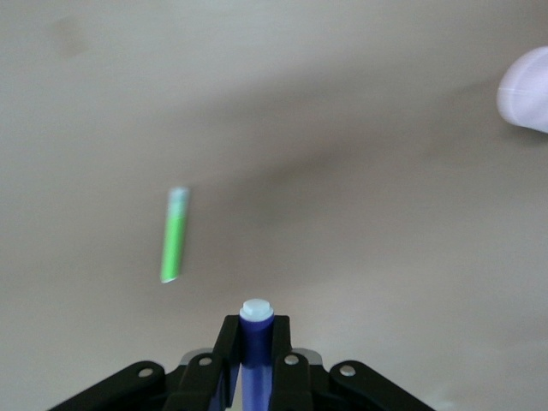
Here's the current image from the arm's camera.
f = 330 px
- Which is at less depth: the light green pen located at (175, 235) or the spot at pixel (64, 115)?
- Looks like the spot at pixel (64, 115).
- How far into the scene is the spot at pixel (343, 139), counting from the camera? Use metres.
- Roughly 0.366 m.
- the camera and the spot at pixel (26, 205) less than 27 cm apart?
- No.
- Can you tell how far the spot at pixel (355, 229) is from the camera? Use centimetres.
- The camera is 42.0 cm from the spot at pixel (355, 229).
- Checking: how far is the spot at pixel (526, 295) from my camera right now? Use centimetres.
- I'd estimate 48.6 cm.
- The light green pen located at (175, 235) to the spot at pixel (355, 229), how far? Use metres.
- That's roughly 0.225 m.
